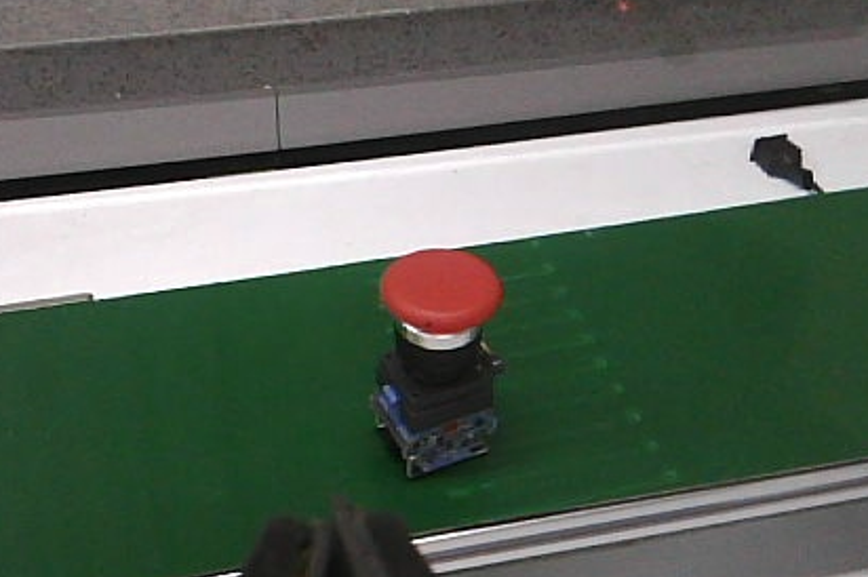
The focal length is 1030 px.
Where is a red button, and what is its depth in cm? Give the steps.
Position in the image: (437, 289)
Opposite edges: (382, 291), (502, 291)
Size in pixels = 502 - 382 = 120 px
Real size: about 3.9 cm
Distance = focal length * real size / size in pixels = 1030 * 3.9 / 120 = 33.5 cm
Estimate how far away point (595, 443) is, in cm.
37.7
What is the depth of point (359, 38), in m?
0.58
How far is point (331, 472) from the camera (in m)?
0.37
